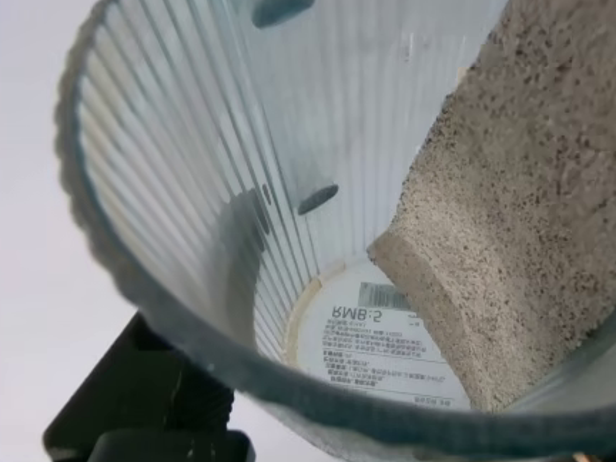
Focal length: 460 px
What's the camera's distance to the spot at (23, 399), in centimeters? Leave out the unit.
34
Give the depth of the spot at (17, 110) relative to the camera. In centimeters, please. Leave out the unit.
36
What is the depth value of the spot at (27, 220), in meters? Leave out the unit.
0.35
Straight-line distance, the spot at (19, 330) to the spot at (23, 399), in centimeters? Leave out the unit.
5
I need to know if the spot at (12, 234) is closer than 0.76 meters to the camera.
yes
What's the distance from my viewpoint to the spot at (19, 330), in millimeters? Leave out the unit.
348
